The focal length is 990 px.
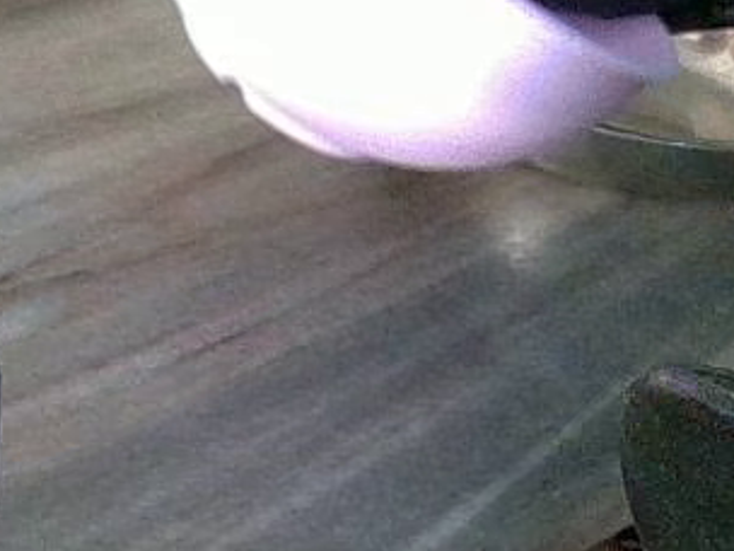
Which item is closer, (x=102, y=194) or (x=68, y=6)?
(x=102, y=194)

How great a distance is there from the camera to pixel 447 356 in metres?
0.232

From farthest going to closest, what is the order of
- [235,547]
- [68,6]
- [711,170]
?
[68,6]
[711,170]
[235,547]

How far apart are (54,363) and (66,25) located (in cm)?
19.3

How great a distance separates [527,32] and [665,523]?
10.9 cm

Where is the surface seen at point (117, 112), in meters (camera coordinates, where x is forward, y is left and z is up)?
(0.308, 0.080, 0.052)

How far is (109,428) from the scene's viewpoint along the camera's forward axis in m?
0.197

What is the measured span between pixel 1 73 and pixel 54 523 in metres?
0.196

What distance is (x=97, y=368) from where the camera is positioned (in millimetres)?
211

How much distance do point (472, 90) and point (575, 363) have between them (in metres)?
0.077

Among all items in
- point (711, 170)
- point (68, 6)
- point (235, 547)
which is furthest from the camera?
point (68, 6)

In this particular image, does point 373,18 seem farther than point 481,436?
No

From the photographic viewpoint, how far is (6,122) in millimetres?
295

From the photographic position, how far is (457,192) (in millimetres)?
294

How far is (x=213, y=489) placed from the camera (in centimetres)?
18.8

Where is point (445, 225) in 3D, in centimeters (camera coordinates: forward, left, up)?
(27.8, -2.1, 1.3)

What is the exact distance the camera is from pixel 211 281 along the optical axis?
242 mm

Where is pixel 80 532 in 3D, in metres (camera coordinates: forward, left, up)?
(0.175, 0.053, -0.048)

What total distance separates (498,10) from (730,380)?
0.101 m

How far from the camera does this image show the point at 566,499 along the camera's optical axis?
0.666 ft

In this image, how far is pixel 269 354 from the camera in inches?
8.79

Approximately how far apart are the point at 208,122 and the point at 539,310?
0.124m

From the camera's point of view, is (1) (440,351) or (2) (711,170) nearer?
(1) (440,351)
